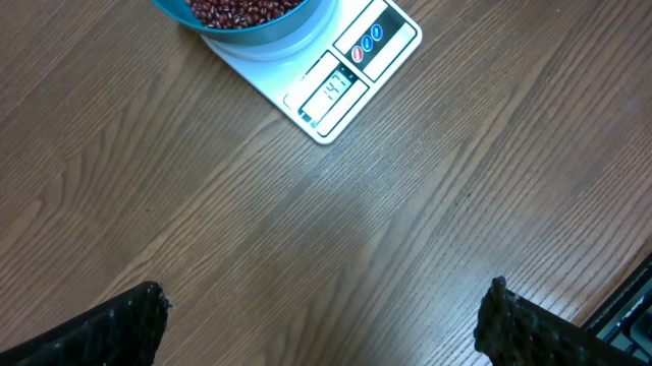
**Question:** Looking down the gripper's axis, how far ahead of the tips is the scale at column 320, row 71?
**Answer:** 10.5 inches.

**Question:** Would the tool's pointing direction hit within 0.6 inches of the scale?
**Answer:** No.

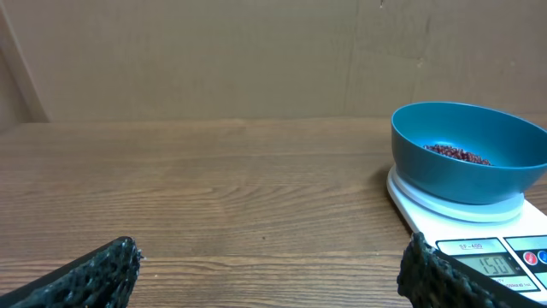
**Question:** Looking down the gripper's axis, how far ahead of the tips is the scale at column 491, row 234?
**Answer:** 6.0 inches.

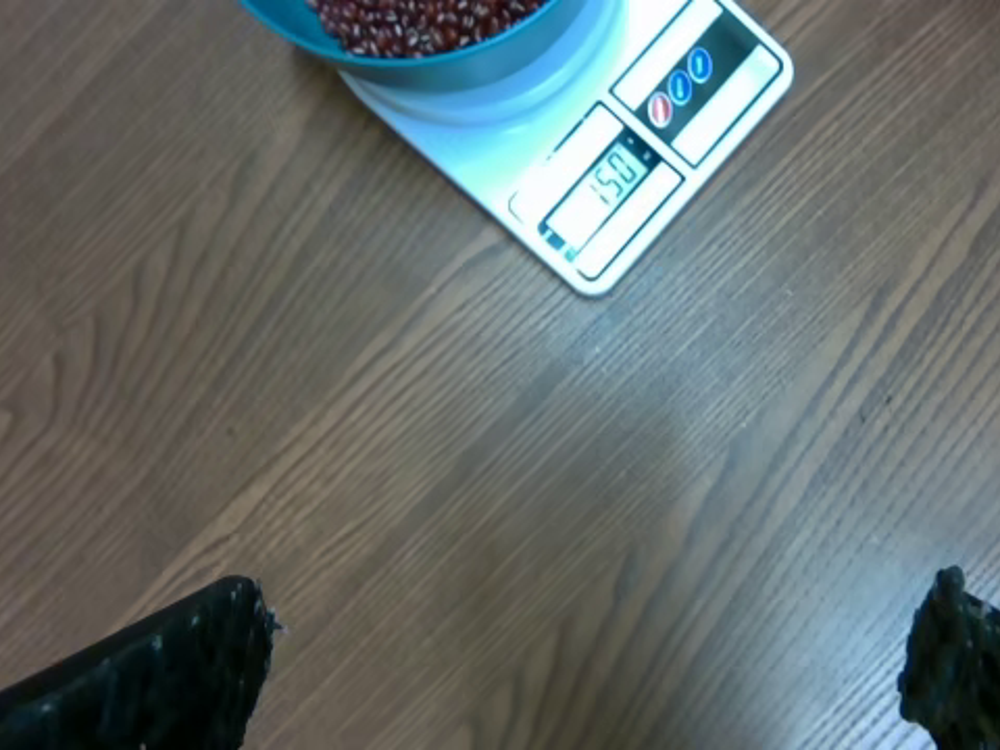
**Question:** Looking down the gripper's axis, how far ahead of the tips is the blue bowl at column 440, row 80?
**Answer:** 9.1 inches.

